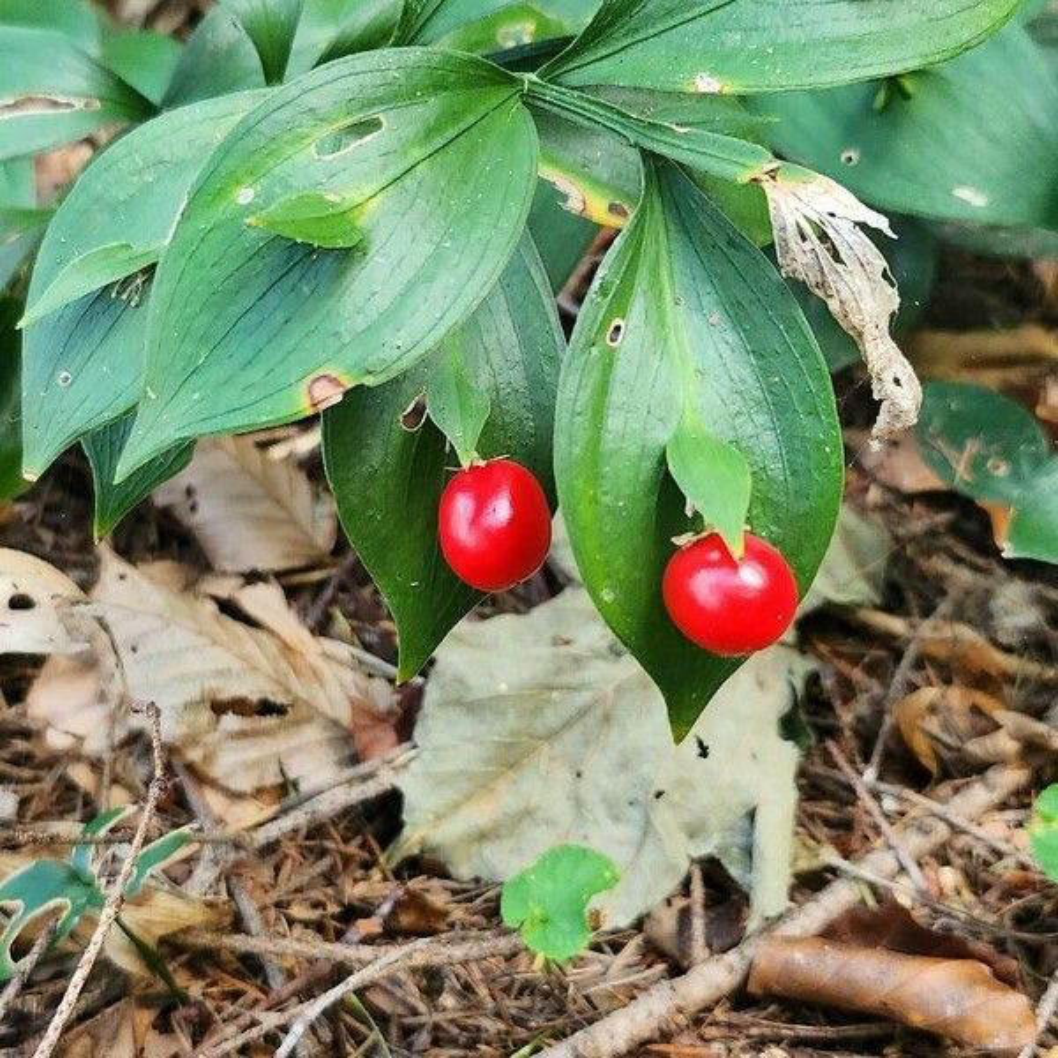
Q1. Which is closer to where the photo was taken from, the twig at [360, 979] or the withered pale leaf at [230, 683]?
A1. That's the twig.

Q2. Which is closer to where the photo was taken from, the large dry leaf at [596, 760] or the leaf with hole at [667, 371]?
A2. That's the leaf with hole.

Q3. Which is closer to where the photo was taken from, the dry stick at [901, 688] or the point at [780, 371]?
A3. That's the point at [780, 371].

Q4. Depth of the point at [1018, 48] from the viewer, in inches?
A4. It's about 10.6 in away.

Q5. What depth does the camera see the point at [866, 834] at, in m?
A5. 0.273 m, roughly.

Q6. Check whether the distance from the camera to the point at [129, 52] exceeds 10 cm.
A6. yes

